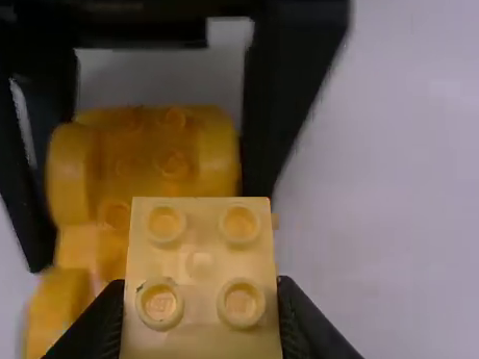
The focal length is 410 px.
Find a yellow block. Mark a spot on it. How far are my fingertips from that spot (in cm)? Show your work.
Where the fingertips would meet: pixel (200, 301), depth: about 9.5 cm
Yellow block: pixel (201, 318), depth: about 8.1 cm
Ahead = object depth - fingertip depth = 8.1 - 9.5 = -1.4 cm
Right of the fingertips: about 0.0 cm
Down from the fingertips: about -0.1 cm
Distance = sqrt(ahead^2 + right^2 + down^2) = sqrt((-1.4)^2 + 0.0^2 + (-0.1)^2) = 1.4 cm
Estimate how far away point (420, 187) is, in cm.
14.6
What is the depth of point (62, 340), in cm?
6.5
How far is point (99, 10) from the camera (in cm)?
10.1
